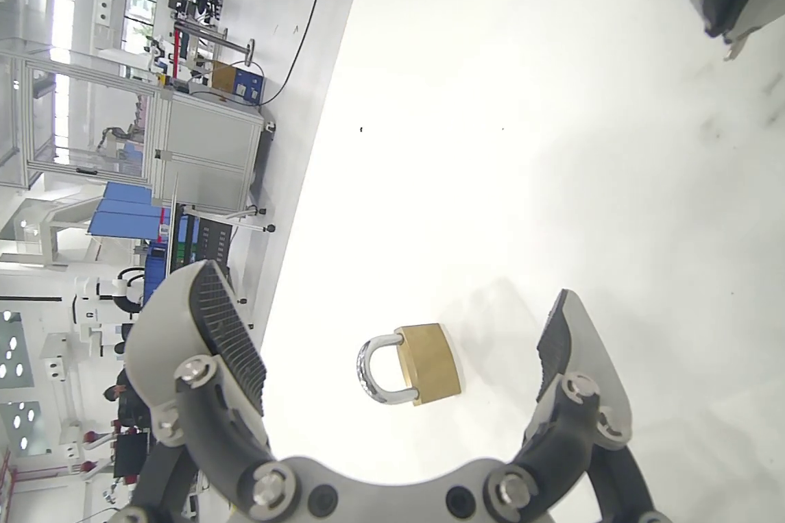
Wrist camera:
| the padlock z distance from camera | 19.0 cm. |
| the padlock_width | 4.2 cm. |
